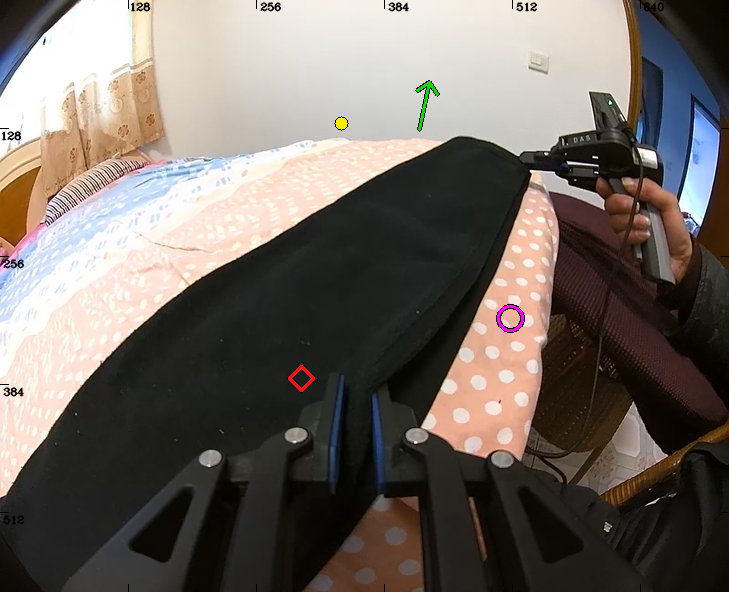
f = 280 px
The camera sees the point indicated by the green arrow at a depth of 0.82 meters.
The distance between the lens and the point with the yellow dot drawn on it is 1.17 meters.
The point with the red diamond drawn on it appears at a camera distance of 0.12 meters.
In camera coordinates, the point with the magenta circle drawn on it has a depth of 0.16 meters.
